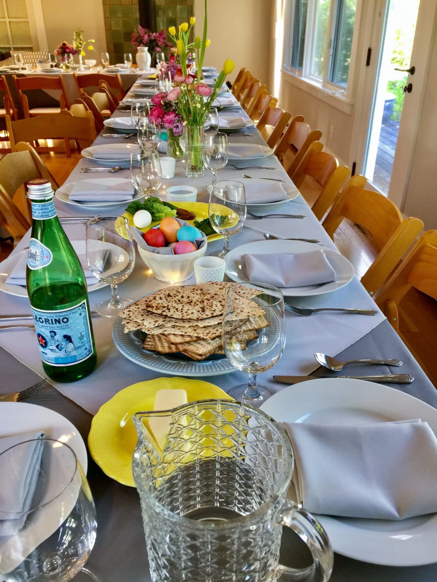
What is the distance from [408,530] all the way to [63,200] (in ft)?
4.35

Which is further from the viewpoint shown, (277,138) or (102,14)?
(102,14)

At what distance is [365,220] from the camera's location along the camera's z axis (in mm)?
1531

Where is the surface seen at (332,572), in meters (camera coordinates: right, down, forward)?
(0.12, 0.29, 0.48)

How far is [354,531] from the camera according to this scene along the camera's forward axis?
1.57ft

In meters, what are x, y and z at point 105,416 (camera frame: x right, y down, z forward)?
(-0.15, 0.17, 0.62)

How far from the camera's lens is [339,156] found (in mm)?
4789

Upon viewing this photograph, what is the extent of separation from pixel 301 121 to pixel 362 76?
168 cm

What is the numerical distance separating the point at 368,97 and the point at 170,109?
2836mm

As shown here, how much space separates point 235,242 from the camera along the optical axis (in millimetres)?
1256

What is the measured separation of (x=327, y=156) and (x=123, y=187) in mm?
914

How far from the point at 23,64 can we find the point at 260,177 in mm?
5548

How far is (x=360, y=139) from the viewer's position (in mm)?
4188

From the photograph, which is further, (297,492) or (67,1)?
(67,1)

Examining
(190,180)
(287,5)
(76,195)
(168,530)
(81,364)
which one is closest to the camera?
(168,530)

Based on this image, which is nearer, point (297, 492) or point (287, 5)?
point (297, 492)

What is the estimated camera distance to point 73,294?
79cm

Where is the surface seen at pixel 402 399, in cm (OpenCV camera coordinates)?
(26, 15, 65)

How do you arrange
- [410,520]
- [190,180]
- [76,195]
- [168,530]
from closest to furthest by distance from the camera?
1. [168,530]
2. [410,520]
3. [76,195]
4. [190,180]

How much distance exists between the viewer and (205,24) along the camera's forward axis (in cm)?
169

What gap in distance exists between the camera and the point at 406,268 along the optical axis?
116 centimetres

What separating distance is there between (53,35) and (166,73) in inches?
284

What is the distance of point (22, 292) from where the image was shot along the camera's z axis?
3.13ft
